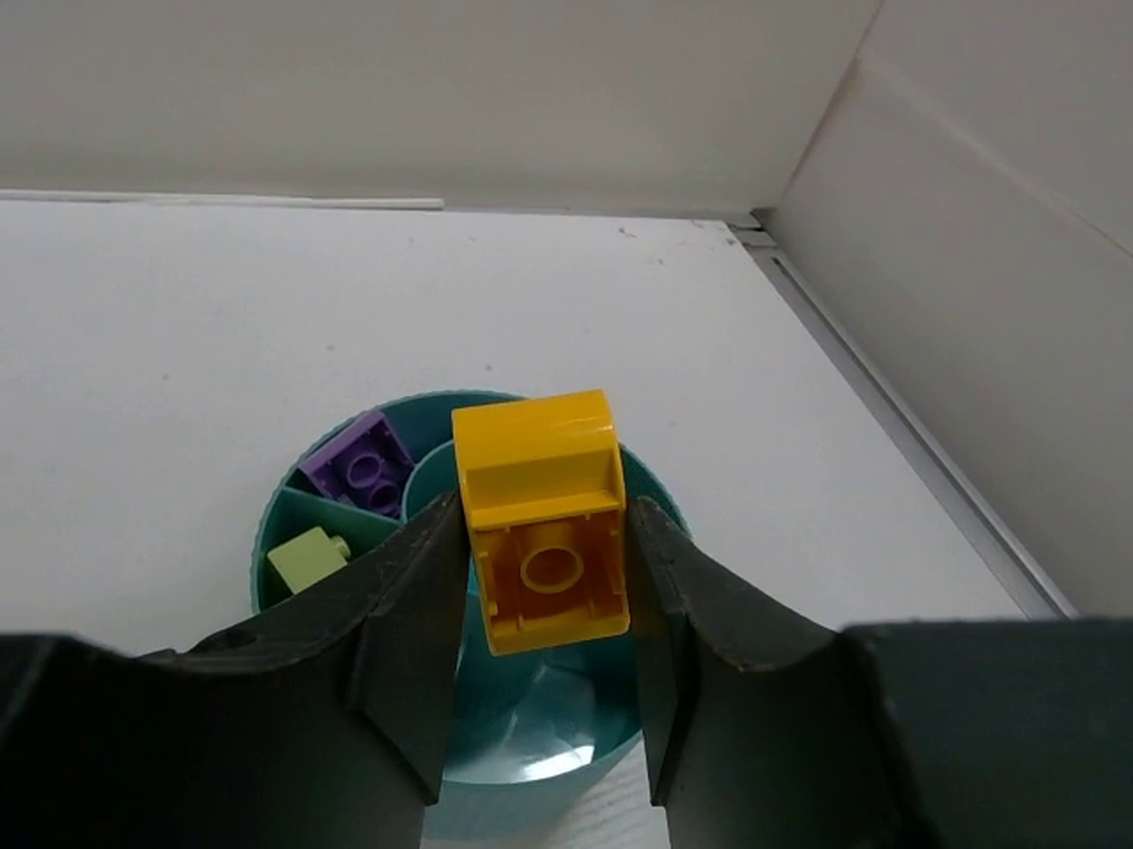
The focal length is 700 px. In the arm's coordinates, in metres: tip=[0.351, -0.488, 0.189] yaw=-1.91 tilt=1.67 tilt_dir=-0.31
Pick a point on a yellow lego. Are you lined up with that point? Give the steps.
Yellow lego: pixel (537, 460)
Where the gripper would land if it went straight down: (544, 509)
Offset right in the image ~ -0.006 m
Offset up in the image ~ -0.004 m
Image right, in the arm's axes = (cos(yaw), sin(yaw)) = (cos(-1.91), sin(-1.91)) = (-0.333, -0.943)
Image up, in the arm's axes = (-sin(yaw), cos(yaw)) = (0.943, -0.333)
Move = offset right * image right + offset up * image up = -0.006 * (-0.333, -0.943) + (-0.004) * (0.943, -0.333) = (-0.002, 0.007) m
Target = tip + move = (0.351, -0.488) + (-0.002, 0.007) = (0.349, -0.481) m
Length of the move = sqrt((-0.002)**2 + 0.007**2) = 0.007 m
Lined up (within 0.02 m)? 0.007 < 0.02, so yes
